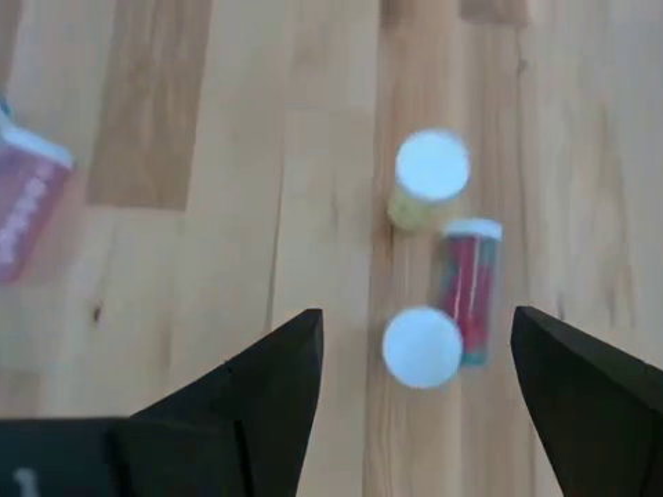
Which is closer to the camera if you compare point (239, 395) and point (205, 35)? point (239, 395)
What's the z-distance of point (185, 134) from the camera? 22.4cm
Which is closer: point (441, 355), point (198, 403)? point (198, 403)
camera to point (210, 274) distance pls 21.1cm
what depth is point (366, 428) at 19.6cm
